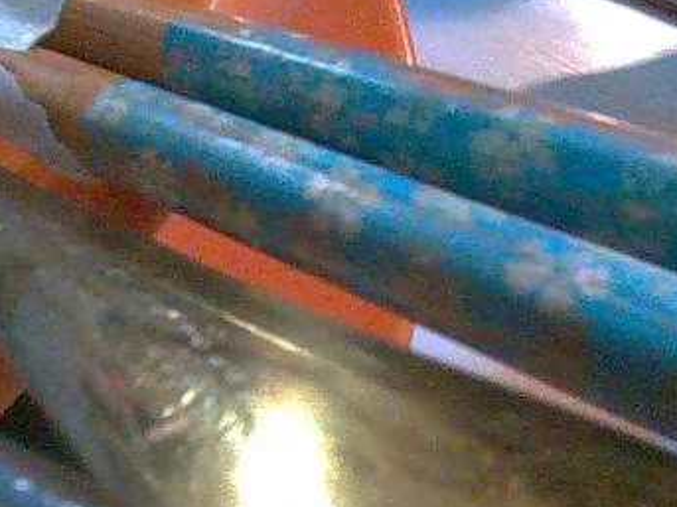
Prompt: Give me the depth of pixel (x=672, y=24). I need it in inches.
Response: 6.8 in.

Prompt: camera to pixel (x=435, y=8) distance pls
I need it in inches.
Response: 6.7 in, roughly.

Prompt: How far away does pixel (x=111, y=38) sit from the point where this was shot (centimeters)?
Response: Close to 7.7 cm.

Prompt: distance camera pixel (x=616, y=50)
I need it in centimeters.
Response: It's 17.0 cm away.

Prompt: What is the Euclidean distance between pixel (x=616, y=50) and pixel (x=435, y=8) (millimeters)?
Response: Close to 40 mm.

